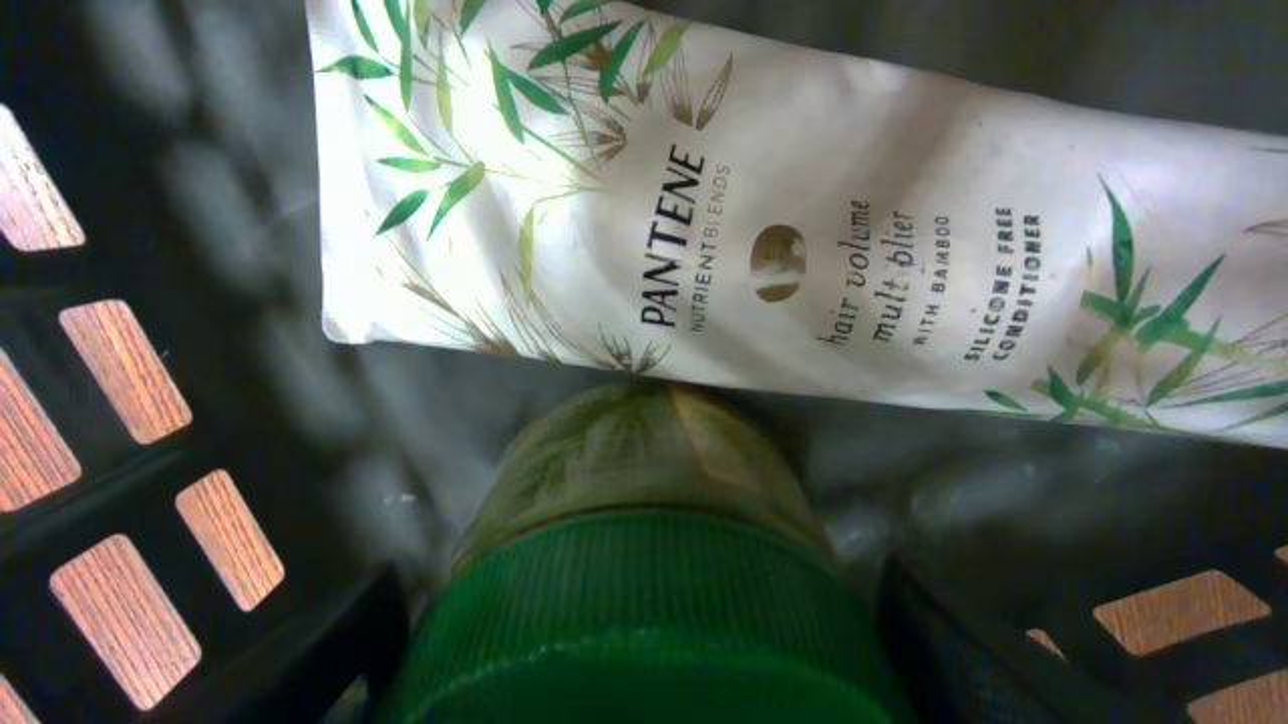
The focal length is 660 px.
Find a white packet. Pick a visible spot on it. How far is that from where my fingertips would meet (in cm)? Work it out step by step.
Where the fingertips would meet: at (639, 594), depth ≈ 9.5 cm
White packet: at (677, 200), depth ≈ 10.0 cm
Forward = object depth − fingertip depth = 10.0 − 9.5 = 0.5 cm
Right of the fingertips ≈ 0.6 cm
Down from the fingertips ≈ -5.9 cm
Distance = √(forward² + right² + down²) = √(0.5² + 0.6² + (-5.9)²) = 6.0 cm
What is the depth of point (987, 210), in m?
0.10
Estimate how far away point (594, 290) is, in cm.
10.6
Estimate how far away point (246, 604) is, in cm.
12.0
